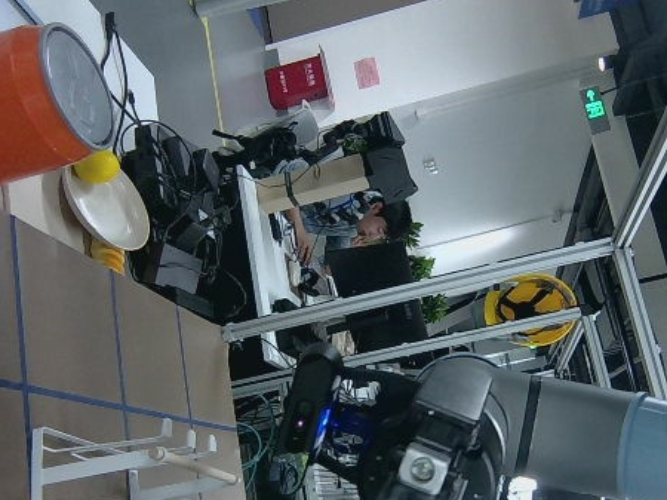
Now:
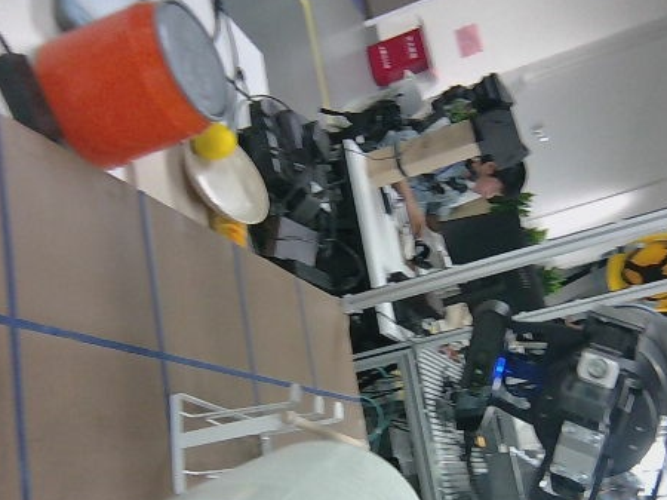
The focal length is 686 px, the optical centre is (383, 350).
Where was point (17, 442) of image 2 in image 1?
out of view
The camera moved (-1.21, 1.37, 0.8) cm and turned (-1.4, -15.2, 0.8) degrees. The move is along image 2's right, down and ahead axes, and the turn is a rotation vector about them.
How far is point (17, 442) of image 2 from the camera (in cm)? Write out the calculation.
In image 1: out of view, so can't triangulate
Depth ≈ 60.5 cm
